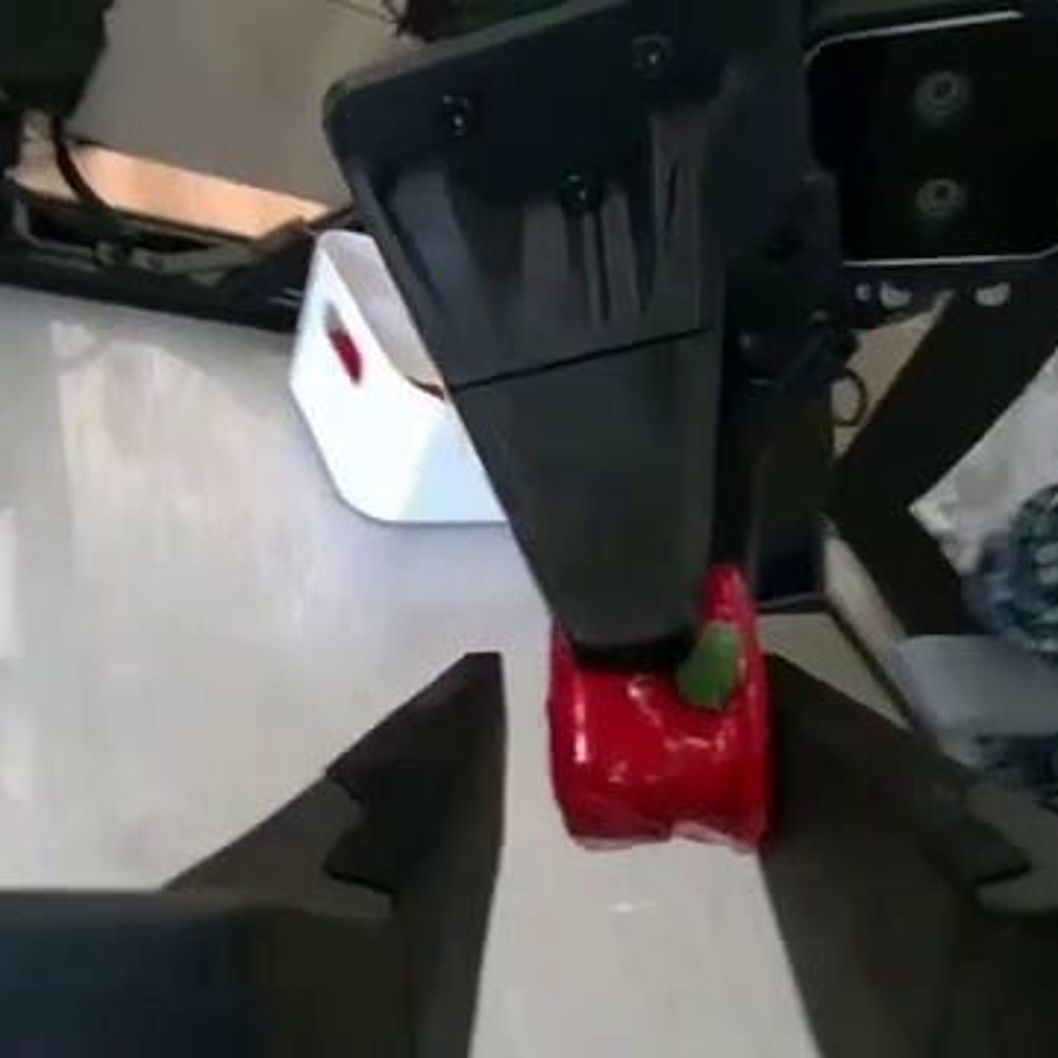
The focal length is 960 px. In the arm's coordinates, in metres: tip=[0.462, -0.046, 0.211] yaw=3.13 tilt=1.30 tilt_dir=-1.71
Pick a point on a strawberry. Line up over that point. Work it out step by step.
Strawberry: pixel (656, 747)
Going straight down, the gripper lands at: (632, 703)
Error right in the image ≈ -0.003 m
Error up in the image ≈ -0.014 m
Image right, in the arm's axes = (cos(yaw), sin(yaw)) = (cos(3.13), sin(3.13)) = (-1.000, 0.012)
Image up, in the arm's axes = (-sin(yaw), cos(yaw)) = (-0.012, -1.000)
Move = error right × image right + error up × image up = -0.003 × (-1.000, 0.012) + (-0.014) × (-0.012, -1.000) = (0.003, 0.014) m
Target = tip + move = (0.462, -0.046) + (0.003, 0.014) = (0.465, -0.032) m
Length of the move = √(0.003² + 0.014²) = 0.014 m
Lined up before moving (within 0.02 m)? 0.014 < 0.02, so yes
